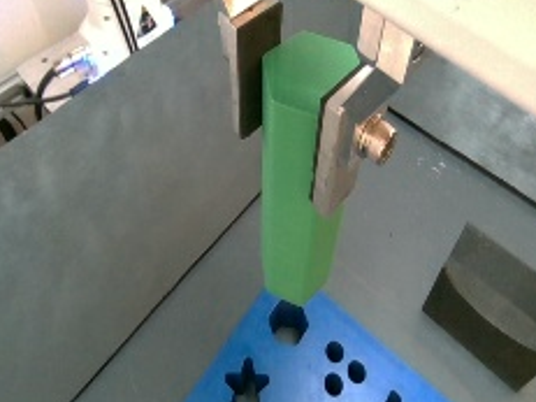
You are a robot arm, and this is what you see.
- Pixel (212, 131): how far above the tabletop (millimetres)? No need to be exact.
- Approx. 78 mm
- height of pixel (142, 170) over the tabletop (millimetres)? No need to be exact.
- Approx. 91 mm
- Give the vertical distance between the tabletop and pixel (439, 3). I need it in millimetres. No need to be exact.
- Approx. 379 mm
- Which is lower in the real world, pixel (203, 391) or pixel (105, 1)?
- Pixel (203, 391)
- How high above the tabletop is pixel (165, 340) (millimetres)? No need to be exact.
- Approx. 0 mm
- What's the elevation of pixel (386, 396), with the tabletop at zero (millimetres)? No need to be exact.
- Approx. 50 mm
